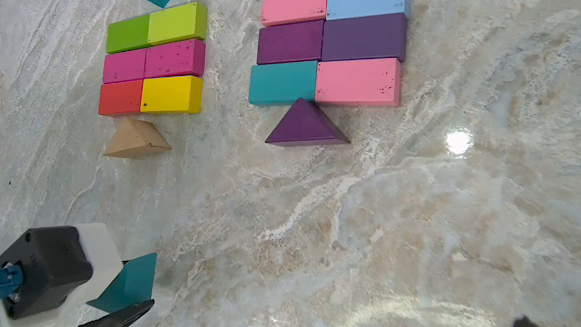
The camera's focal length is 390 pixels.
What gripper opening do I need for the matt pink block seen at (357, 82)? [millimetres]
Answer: about 31 millimetres
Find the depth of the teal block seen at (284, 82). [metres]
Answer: about 0.309 metres
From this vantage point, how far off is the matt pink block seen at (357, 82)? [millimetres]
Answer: about 282 millimetres
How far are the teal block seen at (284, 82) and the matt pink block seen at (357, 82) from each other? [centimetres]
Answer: about 6.2 centimetres
